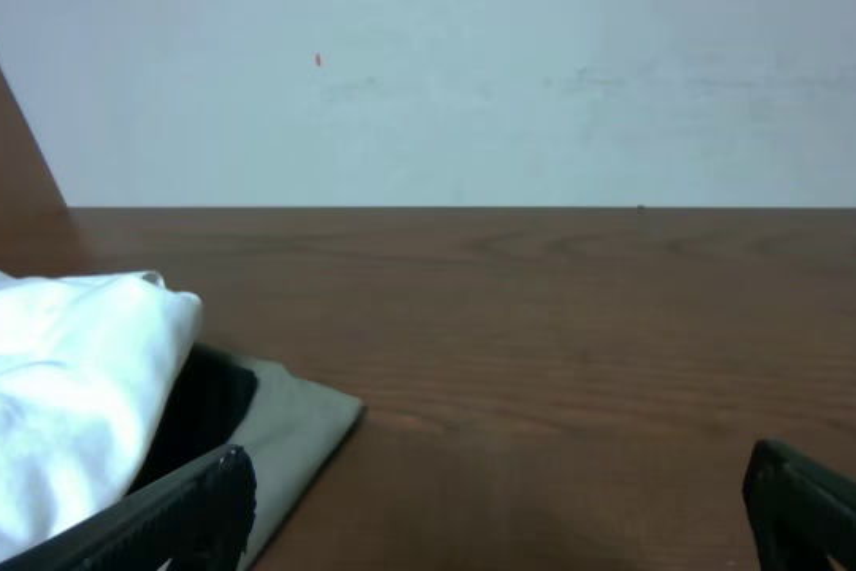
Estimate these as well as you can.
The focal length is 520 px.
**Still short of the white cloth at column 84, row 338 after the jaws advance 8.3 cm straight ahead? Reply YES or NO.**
YES.

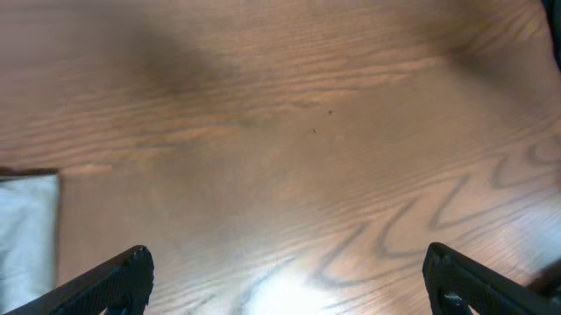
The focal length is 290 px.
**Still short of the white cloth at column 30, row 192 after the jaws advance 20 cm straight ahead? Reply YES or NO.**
NO.

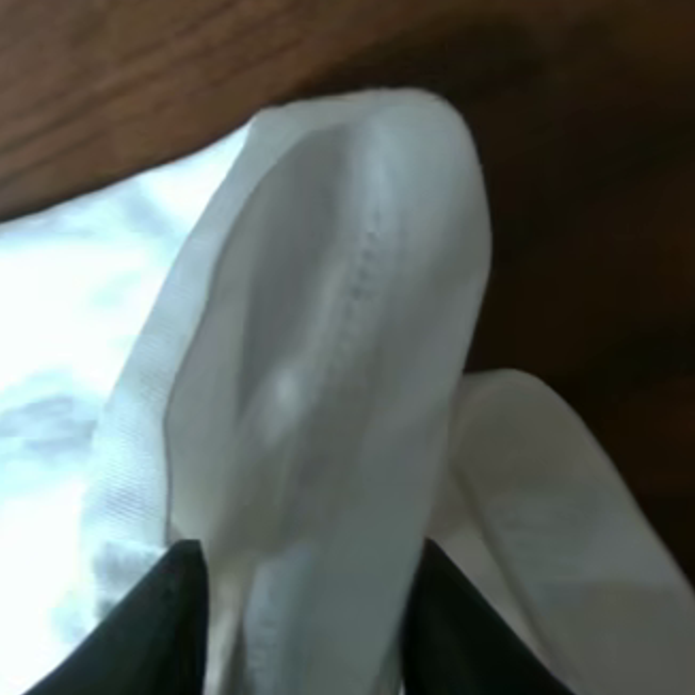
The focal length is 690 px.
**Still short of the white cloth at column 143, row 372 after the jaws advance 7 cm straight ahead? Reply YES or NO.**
NO.

